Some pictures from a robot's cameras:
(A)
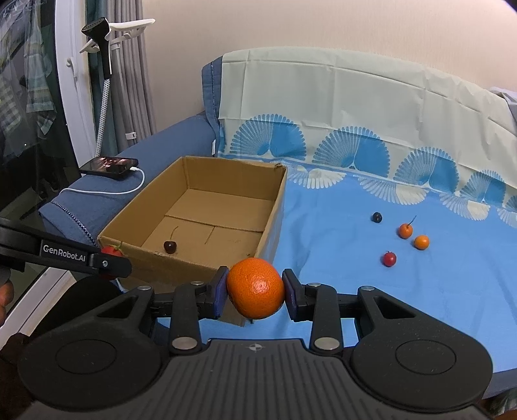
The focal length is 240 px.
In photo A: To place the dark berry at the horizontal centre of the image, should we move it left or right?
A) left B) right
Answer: B
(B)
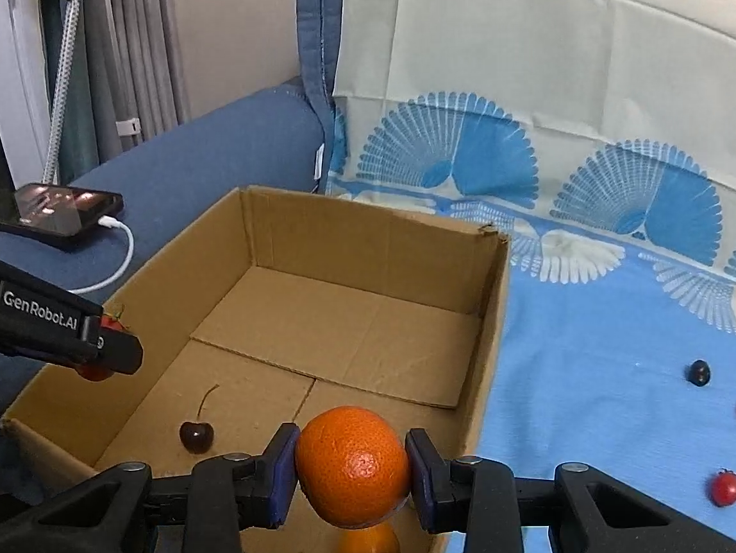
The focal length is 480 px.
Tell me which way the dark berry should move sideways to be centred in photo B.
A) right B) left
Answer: B
